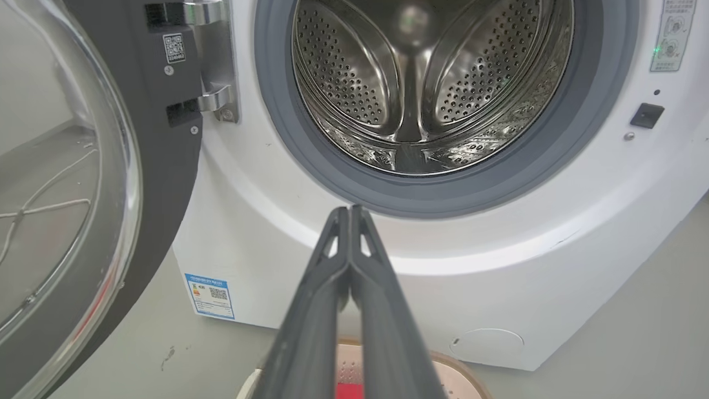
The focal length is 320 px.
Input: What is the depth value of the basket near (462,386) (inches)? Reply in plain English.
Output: The basket near (462,386) appears at a camera distance of 16.7 in.
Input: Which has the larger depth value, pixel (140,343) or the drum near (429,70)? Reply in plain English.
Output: Ranking pixel (140,343) and the drum near (429,70) by depth, the farther comes out as the drum near (429,70).
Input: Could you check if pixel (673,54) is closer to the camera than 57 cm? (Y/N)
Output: Y
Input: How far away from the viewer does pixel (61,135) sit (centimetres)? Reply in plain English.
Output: The depth of pixel (61,135) is 19.3 cm.
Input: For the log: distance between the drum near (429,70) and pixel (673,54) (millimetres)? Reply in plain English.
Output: The Euclidean distance from the drum near (429,70) to pixel (673,54) measures 439 mm.
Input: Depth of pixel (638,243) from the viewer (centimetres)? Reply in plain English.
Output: From where the picture was taken, pixel (638,243) is about 35.9 cm away.
